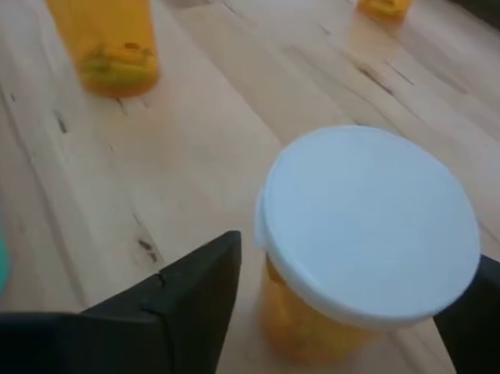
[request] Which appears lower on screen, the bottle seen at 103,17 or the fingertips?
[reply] the fingertips
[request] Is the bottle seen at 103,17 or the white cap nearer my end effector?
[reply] white cap
